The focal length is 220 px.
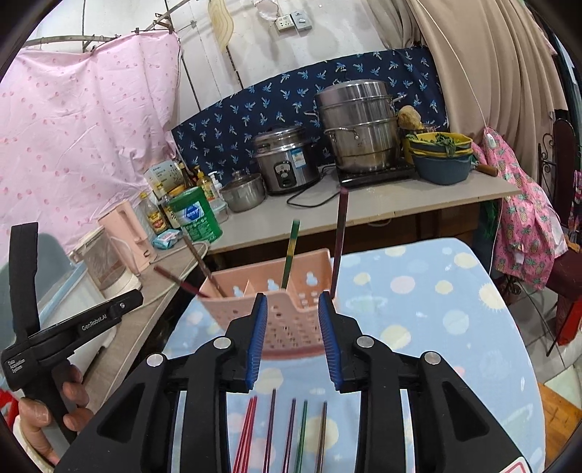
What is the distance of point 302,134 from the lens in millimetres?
832

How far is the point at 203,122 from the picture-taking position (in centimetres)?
102.0

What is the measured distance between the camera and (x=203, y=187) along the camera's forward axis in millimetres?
1013

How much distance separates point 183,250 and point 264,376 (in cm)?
52.7

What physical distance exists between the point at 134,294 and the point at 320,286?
0.240 m

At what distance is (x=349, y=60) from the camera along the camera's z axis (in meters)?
0.765

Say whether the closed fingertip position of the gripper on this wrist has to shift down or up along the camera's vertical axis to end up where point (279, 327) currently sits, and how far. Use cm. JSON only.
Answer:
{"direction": "down", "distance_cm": 7.5}

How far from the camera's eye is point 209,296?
304 millimetres

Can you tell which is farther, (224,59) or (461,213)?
(224,59)

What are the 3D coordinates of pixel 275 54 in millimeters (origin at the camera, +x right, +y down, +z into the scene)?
(-89, -1000, 870)

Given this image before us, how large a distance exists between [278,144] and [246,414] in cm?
83.5

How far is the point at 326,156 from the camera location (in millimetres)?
1074

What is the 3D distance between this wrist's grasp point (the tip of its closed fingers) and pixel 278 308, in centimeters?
14.7

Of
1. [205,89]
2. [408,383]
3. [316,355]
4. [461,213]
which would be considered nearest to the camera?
[408,383]

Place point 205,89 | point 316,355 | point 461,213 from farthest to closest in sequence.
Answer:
point 205,89, point 461,213, point 316,355

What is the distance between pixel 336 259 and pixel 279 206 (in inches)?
24.28

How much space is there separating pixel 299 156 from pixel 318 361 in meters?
0.732

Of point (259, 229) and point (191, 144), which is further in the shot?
point (191, 144)

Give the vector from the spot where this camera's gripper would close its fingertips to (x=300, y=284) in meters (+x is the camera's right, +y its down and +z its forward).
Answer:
(0.010, 0.021, 0.195)

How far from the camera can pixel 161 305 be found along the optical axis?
18.03 inches

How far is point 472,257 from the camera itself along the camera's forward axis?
35.7 cm

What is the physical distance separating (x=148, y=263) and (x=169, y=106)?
91.1 cm

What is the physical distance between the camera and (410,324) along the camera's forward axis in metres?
0.300

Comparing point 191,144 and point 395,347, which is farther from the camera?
point 191,144

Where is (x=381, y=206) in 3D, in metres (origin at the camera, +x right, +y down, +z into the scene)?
(0.250, -0.108, 0.596)

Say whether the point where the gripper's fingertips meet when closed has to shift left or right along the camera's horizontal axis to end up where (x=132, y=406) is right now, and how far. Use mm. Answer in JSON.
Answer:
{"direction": "left", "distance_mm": 52}

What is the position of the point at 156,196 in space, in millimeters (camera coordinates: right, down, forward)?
(-707, -251, 1003)
